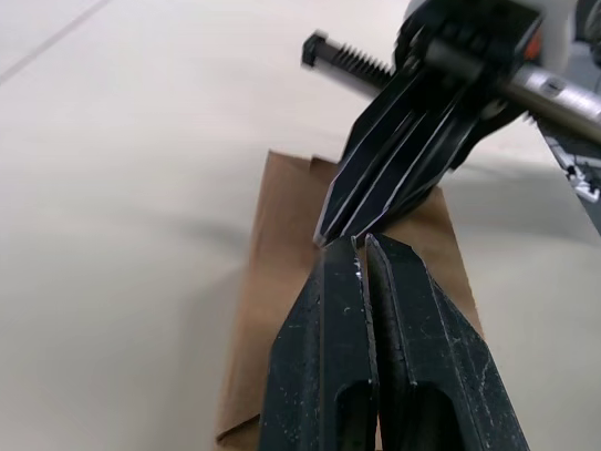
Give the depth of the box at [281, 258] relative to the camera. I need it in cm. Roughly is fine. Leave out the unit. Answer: 12
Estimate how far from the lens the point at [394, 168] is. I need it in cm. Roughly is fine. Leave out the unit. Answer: 12
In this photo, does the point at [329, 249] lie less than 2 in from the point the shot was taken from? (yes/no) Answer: No.
